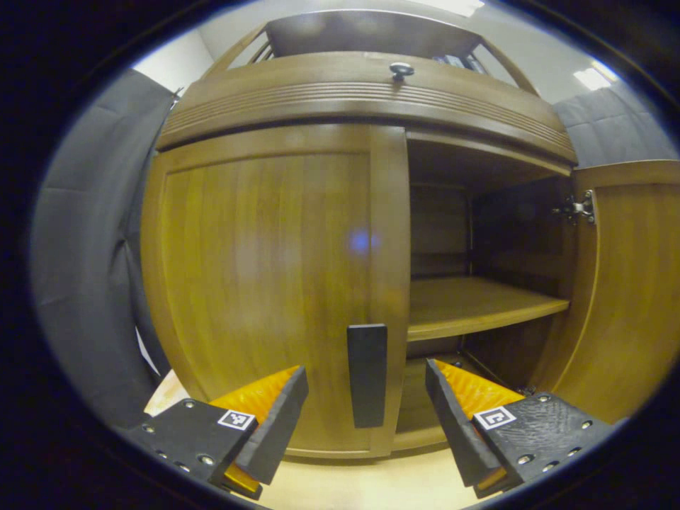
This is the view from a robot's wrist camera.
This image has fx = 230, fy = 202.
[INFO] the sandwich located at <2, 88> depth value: Sandwich not found.
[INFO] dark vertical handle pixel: <367, 375>
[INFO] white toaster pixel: Not in this picture.
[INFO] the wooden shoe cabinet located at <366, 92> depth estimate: 17.9 centimeters.
